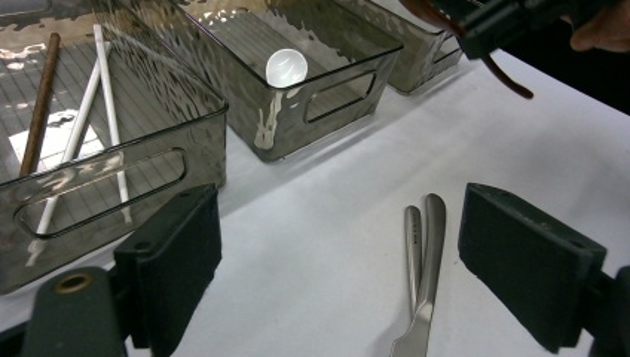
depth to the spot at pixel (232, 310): 7.7 inches
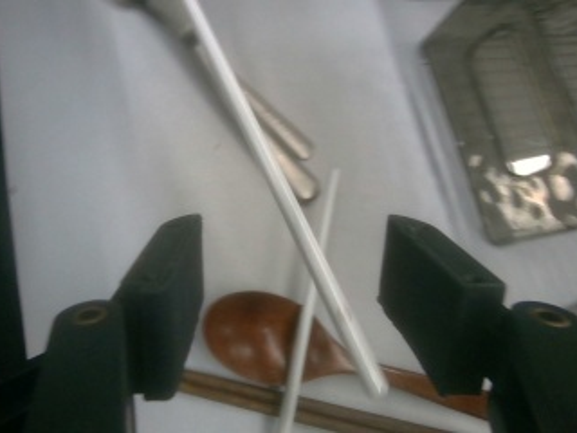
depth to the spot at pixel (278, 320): 7.3 inches
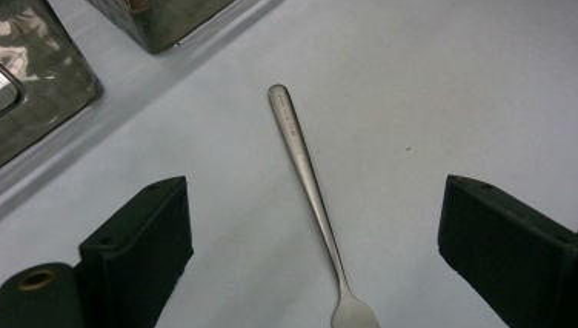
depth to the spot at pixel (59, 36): 6.2 inches
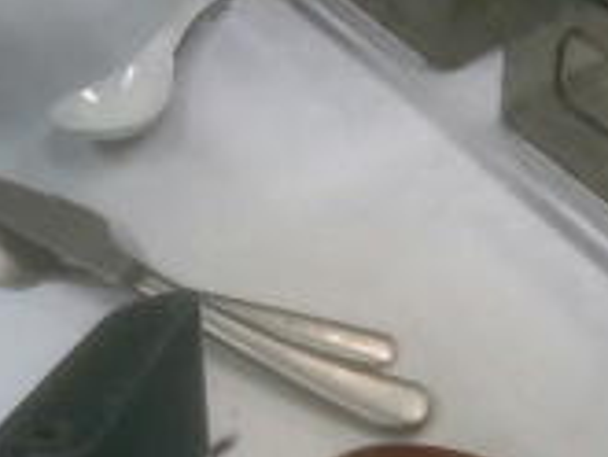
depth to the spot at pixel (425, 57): 14.3 inches
